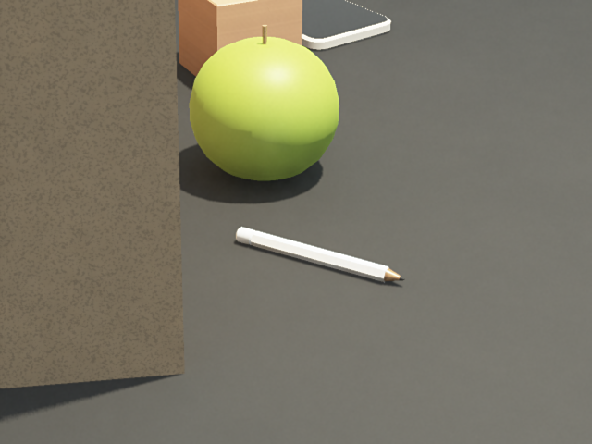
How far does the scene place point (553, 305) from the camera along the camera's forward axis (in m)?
0.63

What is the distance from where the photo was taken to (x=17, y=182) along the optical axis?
52.3 centimetres

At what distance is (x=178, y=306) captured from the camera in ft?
1.84

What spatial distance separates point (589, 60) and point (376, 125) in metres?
0.18

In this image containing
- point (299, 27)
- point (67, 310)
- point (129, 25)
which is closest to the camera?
point (129, 25)

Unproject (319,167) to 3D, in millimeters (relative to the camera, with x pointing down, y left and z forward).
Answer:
(-30, -13, 754)

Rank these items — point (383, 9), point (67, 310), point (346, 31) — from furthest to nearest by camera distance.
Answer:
point (383, 9) → point (346, 31) → point (67, 310)

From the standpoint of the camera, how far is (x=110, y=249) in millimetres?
543

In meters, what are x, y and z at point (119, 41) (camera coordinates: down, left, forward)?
(-0.066, 0.065, 0.504)

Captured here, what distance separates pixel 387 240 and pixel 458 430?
15.7 centimetres

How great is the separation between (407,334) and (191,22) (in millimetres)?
323

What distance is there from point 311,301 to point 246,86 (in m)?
0.13

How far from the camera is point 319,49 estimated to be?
2.985 feet

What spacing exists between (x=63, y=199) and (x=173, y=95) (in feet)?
0.20

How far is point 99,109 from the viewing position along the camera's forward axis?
0.52 metres

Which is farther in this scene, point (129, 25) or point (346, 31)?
point (346, 31)

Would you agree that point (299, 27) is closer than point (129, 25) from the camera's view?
No

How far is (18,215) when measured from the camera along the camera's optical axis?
0.53 metres

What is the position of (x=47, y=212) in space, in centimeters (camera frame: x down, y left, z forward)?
(-0.4, 9.6, 53.1)

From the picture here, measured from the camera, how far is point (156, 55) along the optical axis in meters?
0.51

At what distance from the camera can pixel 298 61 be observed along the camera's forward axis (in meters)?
0.71

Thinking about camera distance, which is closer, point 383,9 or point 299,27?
point 299,27
